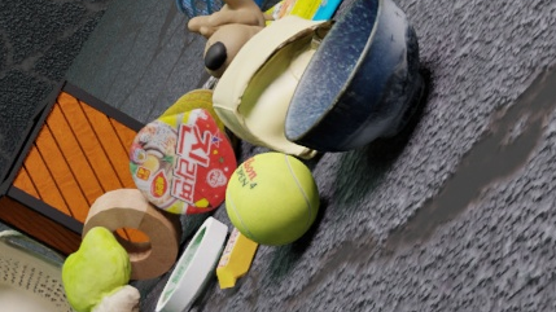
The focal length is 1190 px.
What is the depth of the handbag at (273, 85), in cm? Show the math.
Edges: (293, 15), (294, 156)
True span ≈ 11.0 cm
Span in pixels = √((294 - 293)² + (156 - 15)²) = 141 px
Distance from the camera = focal length · true span / span in pixels = 1190 · 11.0 / 141 = 92.8 cm
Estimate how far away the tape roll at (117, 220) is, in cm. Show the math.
Edges: (100, 195), (170, 268)
True span ≈ 9.7 cm
Span in pixels = √((170 - 100)² + (268 - 195)²) = 101 px
Distance from the camera = focal length · true span / span in pixels = 1190 · 9.7 / 101 = 114.3 cm
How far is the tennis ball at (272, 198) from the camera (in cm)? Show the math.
Edges: (224, 198), (320, 198)
True span ≈ 6.7 cm
Span in pixels = 320 - 224 = 96 px
Distance from the camera = focal length · true span / span in pixels = 1190 · 6.7 / 96 = 83.1 cm
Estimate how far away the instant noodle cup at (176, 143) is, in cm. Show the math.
Edges: (190, 91), (190, 215)
True span ≈ 11.8 cm
Span in pixels = 215 - 91 = 124 px
Distance from the camera = focal length · true span / span in pixels = 1190 · 11.8 / 124 = 113.2 cm
